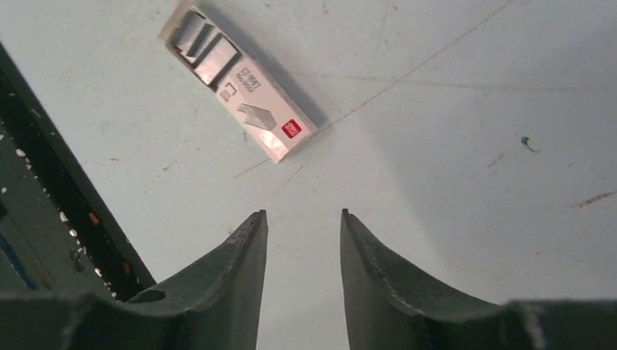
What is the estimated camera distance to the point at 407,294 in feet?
0.239

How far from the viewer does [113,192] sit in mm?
262

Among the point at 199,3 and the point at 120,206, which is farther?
the point at 120,206

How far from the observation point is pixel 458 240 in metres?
0.226

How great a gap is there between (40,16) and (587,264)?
36.6cm

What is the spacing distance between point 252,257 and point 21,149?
0.825 ft

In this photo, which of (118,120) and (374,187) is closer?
(374,187)

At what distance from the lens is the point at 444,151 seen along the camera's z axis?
217 millimetres

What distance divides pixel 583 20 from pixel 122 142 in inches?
10.78

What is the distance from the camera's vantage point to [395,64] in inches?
8.38

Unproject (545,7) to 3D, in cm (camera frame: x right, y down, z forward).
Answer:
(12.0, -8.5, 19.4)

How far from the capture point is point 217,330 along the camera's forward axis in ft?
0.206

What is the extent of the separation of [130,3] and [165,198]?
0.123 metres

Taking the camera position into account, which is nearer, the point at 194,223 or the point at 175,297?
the point at 175,297

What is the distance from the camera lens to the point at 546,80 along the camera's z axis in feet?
0.658

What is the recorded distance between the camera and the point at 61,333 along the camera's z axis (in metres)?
0.031

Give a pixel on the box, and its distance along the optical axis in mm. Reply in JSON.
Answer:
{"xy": [260, 103], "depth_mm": 210}

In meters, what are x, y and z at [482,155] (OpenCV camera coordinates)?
(0.096, -0.011, 0.214)
